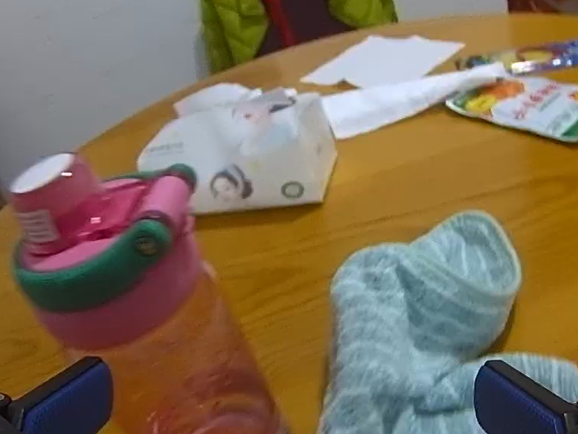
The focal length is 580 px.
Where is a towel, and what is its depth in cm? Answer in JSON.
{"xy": [424, 335], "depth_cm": 27.8}
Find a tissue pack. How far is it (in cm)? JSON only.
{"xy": [252, 158], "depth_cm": 46.1}
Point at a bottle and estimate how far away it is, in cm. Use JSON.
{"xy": [175, 335], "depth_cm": 20.4}
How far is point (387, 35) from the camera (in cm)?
78.6
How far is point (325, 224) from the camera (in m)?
0.450
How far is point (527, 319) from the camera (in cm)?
31.3
